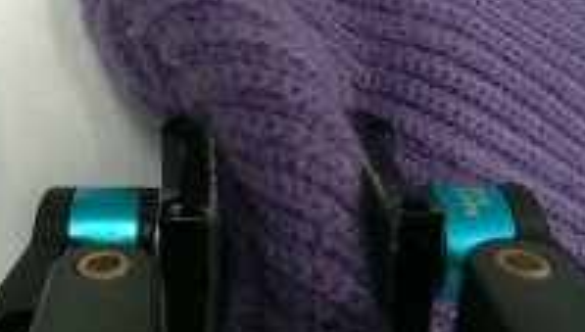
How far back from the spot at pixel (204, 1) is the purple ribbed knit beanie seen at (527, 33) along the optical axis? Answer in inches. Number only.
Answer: 0.9
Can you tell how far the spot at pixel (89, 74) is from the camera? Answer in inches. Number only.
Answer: 4.5
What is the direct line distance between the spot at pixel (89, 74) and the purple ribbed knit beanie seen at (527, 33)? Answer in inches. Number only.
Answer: 3.0
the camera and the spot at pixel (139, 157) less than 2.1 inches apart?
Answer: no
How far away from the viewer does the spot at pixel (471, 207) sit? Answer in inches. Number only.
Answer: 3.4
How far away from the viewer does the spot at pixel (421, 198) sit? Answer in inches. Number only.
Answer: 3.2
